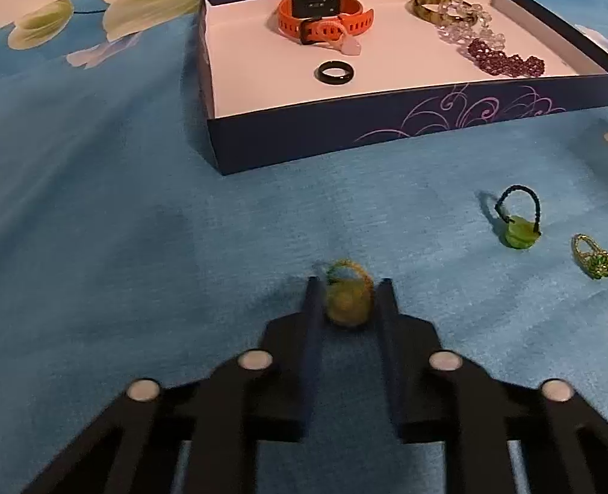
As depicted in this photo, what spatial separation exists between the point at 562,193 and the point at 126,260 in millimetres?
204

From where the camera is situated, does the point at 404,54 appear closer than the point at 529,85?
No

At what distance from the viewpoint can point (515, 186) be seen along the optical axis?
153 millimetres

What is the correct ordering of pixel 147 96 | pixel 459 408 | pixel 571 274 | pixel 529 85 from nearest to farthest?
pixel 459 408, pixel 571 274, pixel 529 85, pixel 147 96

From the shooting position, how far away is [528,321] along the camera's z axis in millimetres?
119

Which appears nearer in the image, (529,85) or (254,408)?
(254,408)

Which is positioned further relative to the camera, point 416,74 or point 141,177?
point 416,74

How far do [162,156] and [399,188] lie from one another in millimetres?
116

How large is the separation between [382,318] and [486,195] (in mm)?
90

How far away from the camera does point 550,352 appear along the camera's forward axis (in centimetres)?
11.1

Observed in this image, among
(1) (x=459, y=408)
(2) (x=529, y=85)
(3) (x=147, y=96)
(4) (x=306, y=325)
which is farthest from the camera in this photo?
(3) (x=147, y=96)

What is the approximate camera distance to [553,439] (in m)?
0.051

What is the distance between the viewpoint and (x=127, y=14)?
28.6 cm

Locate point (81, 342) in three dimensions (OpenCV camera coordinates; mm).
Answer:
(-85, 39, 120)

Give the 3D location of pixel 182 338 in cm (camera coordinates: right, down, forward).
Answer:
(-4.3, 3.3, 12.3)

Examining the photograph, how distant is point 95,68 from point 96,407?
0.821 feet

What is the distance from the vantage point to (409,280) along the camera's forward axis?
13.3 centimetres

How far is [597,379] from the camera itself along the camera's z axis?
3.99 inches

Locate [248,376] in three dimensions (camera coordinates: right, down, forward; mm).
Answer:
(-12, 29, 78)

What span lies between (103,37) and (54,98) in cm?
12.9

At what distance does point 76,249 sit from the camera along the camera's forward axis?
5.62 inches

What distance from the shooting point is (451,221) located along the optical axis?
0.481ft

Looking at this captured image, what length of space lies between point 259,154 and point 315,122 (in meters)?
0.028
